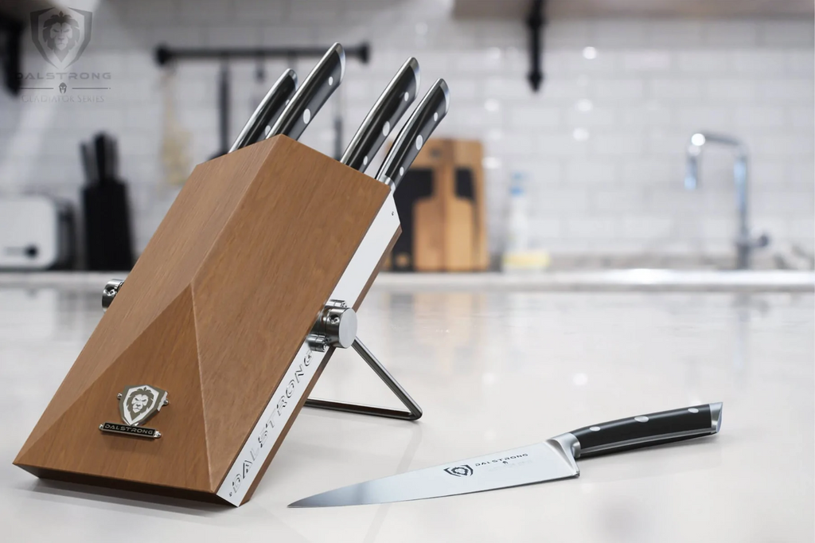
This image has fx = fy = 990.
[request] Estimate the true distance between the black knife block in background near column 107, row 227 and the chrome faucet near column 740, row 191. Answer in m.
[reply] I get 1.844 m.
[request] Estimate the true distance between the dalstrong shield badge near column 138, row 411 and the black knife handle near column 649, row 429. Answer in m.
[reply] I get 0.347 m.
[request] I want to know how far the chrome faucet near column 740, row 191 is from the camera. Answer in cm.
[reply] The camera is 284.4 cm from the chrome faucet near column 740, row 191.
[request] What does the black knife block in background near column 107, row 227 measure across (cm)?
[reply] 13.2 cm
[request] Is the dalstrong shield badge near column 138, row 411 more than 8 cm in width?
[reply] no
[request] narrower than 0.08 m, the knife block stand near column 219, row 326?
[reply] no
